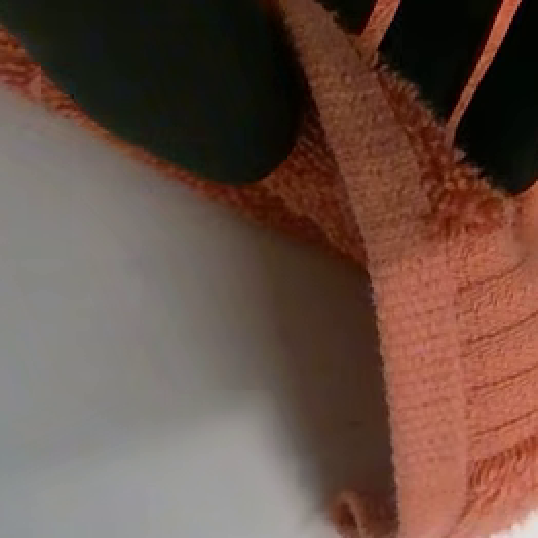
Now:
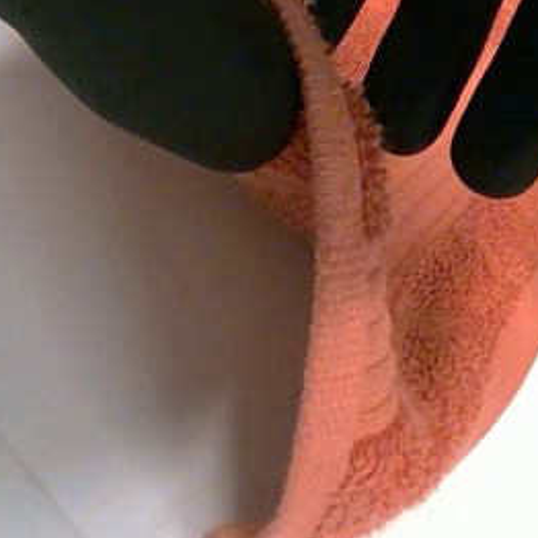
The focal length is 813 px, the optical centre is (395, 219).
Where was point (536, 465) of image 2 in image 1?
out of view
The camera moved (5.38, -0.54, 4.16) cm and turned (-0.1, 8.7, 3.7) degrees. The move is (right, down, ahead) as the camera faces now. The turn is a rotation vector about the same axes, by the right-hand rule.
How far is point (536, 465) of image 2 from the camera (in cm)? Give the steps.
Same point in image 1: out of view, so can't triangulate
Estimated depth ~ 20.7 cm
